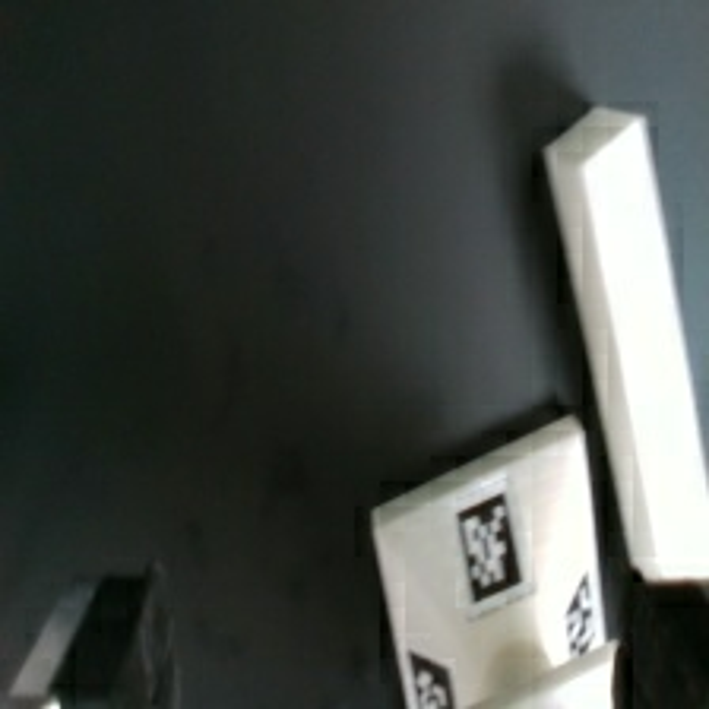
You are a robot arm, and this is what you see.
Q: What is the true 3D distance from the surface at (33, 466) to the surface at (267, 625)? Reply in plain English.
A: Looks like 10.2 cm.
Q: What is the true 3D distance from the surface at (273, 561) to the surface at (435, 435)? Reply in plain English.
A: Looks like 7.6 cm.
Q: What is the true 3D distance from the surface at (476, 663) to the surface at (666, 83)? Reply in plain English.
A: Looks like 14.2 cm.
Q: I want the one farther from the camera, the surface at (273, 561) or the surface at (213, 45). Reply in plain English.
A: The surface at (273, 561) sits farther back.
